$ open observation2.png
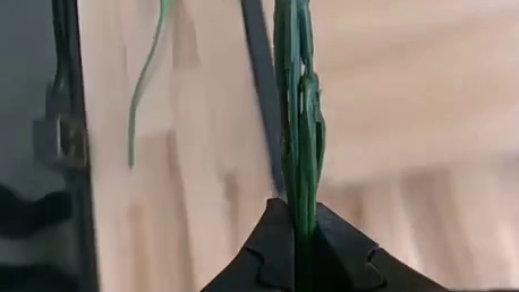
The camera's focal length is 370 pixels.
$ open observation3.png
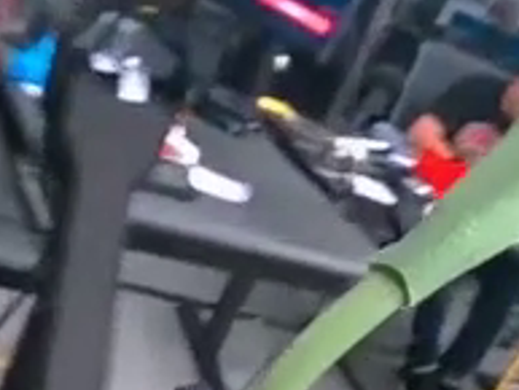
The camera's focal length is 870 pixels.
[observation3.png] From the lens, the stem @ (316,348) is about 9.1 centimetres away.
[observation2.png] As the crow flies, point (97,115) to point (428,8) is 33.7 centimetres.
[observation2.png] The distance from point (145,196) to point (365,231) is 22.7 centimetres.
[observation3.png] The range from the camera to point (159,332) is 276.2 centimetres.
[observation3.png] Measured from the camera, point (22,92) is 109.5 centimetres away.
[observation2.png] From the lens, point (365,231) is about 36.6 centimetres away.
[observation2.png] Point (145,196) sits 38.1 centimetres from the camera.
